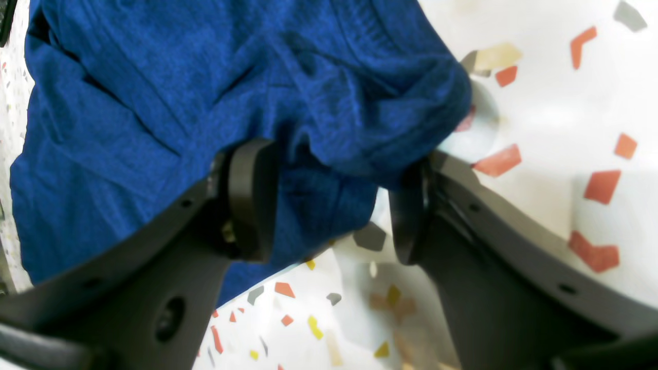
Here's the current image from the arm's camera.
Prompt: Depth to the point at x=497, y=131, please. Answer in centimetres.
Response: About 8.7 cm

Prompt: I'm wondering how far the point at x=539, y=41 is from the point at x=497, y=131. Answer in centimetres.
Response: About 2.6 cm

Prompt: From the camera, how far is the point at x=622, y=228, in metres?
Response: About 0.074 m

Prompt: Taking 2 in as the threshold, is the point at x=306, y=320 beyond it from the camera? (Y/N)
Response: Y

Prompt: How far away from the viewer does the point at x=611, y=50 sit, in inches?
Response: About 2.8 in

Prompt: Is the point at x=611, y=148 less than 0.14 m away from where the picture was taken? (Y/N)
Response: Y

